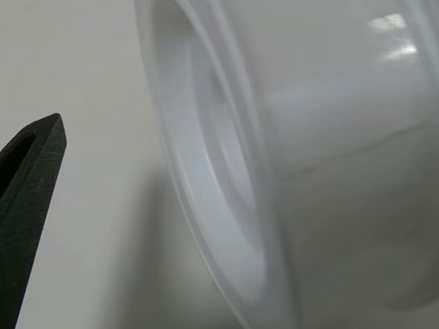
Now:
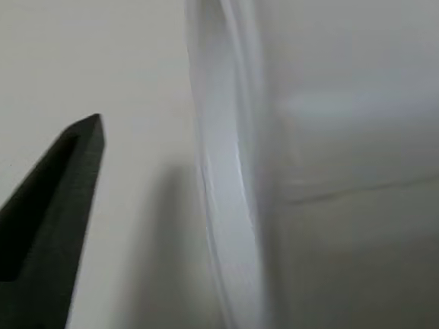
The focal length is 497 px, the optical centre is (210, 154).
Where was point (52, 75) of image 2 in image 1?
[39, 73]
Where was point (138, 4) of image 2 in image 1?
[119, 4]
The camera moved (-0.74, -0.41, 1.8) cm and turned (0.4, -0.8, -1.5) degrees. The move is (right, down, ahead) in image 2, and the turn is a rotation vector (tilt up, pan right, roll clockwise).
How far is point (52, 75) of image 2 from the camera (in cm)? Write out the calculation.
In image 1: (39, 73)
Lens distortion: small
Without the rotation = (39, 73) rotated by (-0.4, 0.8, 1.5) degrees = (49, 73)
Disparity in x = 49 - 52 = -3 px, too small to triangulate
Estimated depth ~ 23.0 cm
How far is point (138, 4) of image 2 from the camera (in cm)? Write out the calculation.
In image 1: (119, 4)
Lens distortion: small
Without the rotation = (119, 4) rotated by (-0.4, 0.8, 1.5) degrees = (130, 6)
Disparity in x = 130 - 138 = -8 px, too small to triangulate
Estimated depth ~ 26.8 cm
